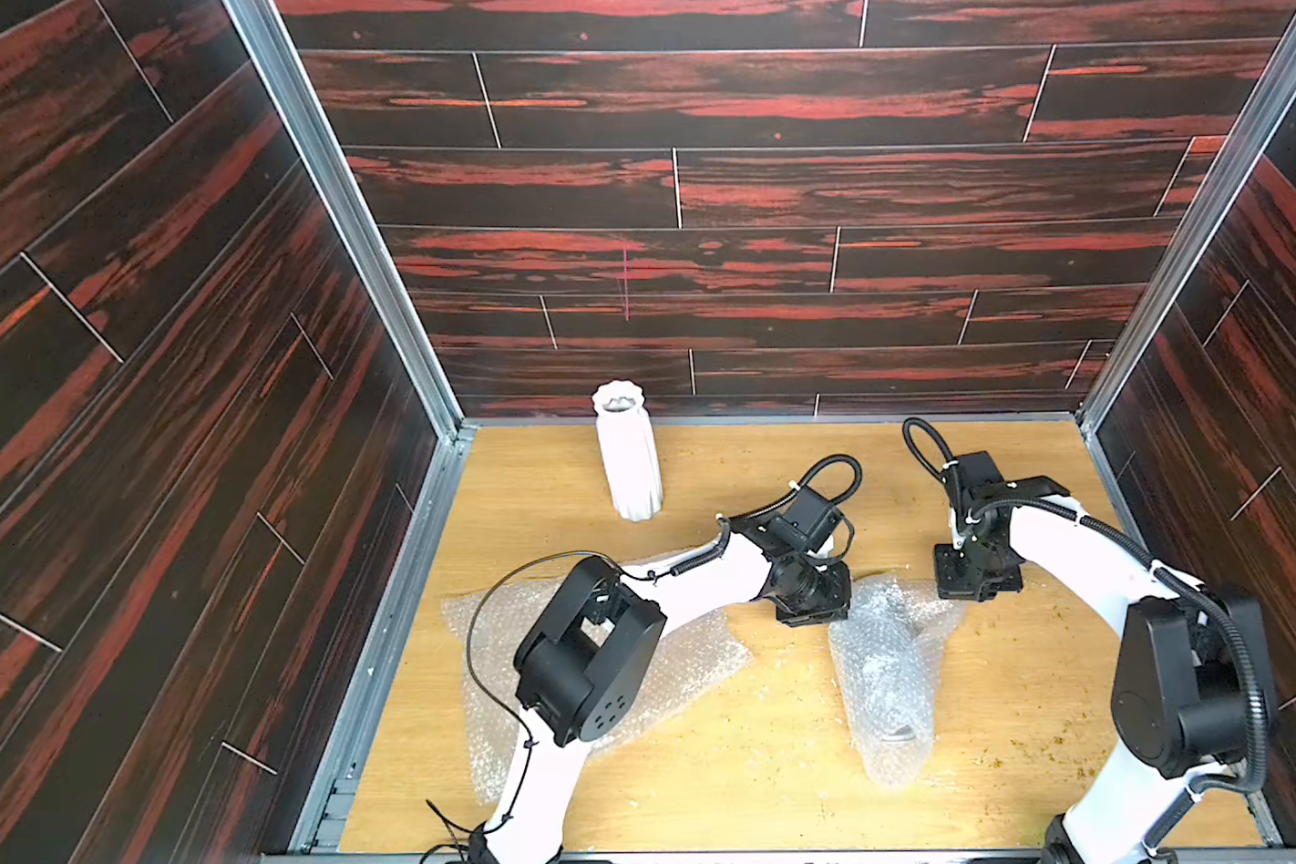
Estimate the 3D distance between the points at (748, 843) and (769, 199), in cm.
82.4
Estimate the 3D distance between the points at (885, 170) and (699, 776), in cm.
82.4
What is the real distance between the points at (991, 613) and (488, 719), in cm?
71.7
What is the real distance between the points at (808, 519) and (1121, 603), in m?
0.330
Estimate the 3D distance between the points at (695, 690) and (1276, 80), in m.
1.028
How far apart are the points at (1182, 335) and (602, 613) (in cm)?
94.8
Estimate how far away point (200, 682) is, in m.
0.689
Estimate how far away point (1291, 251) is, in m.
0.804
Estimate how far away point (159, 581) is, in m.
0.636
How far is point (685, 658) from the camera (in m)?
0.880
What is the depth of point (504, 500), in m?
1.122
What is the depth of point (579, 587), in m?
0.553
